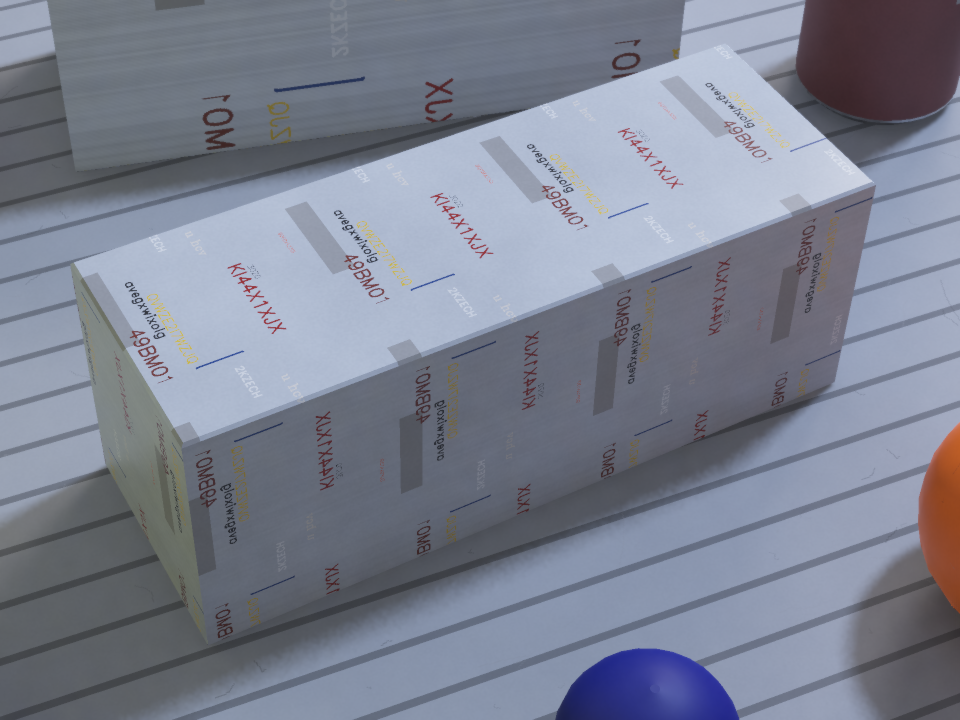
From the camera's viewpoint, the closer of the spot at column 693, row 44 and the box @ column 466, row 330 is the box @ column 466, row 330.
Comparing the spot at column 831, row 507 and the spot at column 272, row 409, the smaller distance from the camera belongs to the spot at column 272, row 409.
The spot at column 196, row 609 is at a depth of 48.0 centimeters.
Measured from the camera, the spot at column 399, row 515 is 48.8 centimeters away.
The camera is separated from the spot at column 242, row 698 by 47.3 centimeters.
